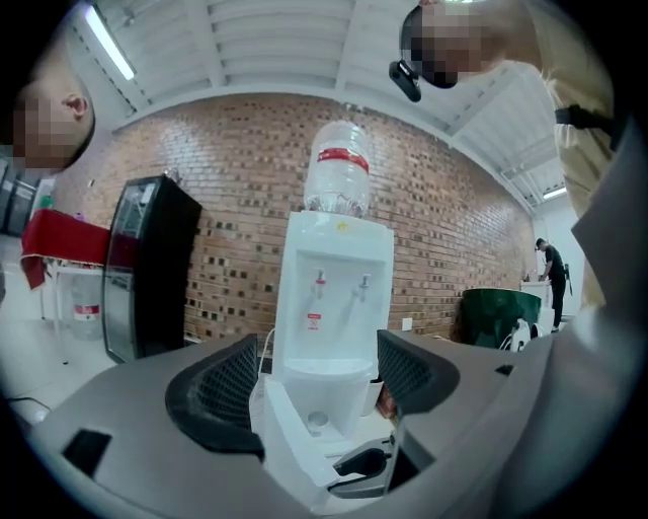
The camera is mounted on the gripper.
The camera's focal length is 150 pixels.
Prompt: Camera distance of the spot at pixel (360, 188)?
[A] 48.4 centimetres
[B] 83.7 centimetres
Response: [A] 48.4 centimetres

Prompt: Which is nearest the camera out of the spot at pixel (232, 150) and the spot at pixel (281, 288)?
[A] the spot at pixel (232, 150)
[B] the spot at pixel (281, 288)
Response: [B] the spot at pixel (281, 288)

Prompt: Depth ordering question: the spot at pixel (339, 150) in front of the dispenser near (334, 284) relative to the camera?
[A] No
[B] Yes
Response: [A] No

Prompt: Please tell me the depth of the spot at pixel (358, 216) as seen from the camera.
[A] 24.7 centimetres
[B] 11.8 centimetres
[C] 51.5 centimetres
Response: [C] 51.5 centimetres

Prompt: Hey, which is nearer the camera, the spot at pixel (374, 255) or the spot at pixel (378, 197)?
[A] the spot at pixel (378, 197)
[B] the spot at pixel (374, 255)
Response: [B] the spot at pixel (374, 255)

